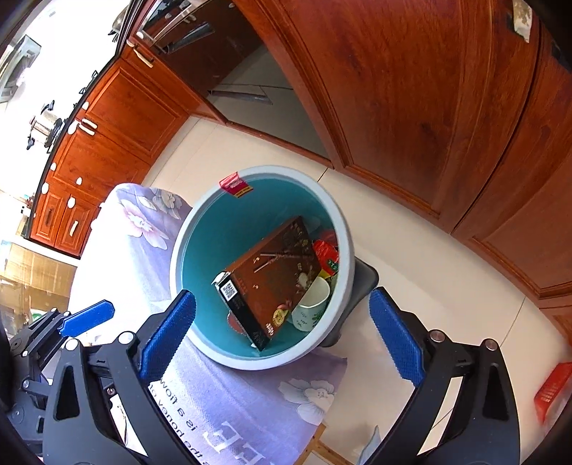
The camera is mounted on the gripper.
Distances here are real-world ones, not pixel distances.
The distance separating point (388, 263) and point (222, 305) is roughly 0.437m.
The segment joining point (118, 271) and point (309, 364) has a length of 0.386m.
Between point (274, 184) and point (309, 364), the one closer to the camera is point (274, 184).
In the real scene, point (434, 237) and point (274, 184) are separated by 0.480m, point to point.
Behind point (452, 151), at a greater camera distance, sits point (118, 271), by 0.035m.
